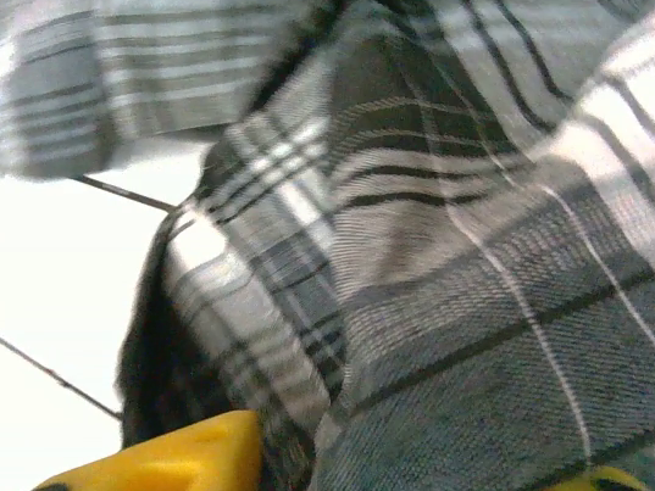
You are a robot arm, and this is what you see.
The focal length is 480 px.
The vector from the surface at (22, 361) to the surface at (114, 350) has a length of 6.9cm.
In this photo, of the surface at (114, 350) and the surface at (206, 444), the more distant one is the surface at (114, 350).
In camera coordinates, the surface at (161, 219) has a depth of 21.5cm.
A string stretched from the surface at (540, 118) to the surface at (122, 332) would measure 19.1cm.
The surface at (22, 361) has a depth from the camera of 24.9cm.
